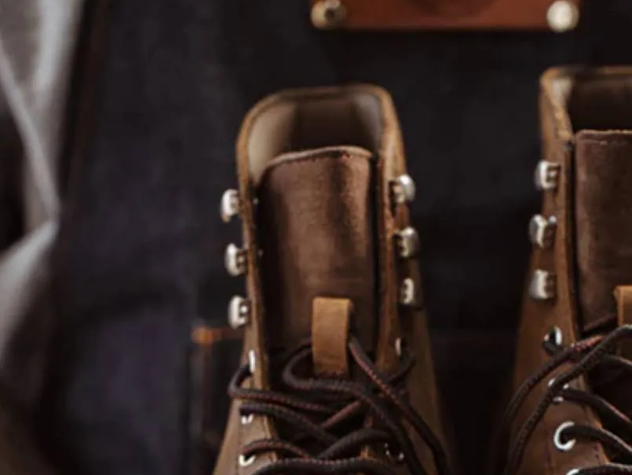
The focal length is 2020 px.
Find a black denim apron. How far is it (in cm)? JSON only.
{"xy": [469, 163], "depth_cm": 82.2}
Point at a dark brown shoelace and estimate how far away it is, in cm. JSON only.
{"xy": [342, 428], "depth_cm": 70.2}
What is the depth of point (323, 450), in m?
0.698
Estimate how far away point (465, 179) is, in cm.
82.3
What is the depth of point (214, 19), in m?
0.811
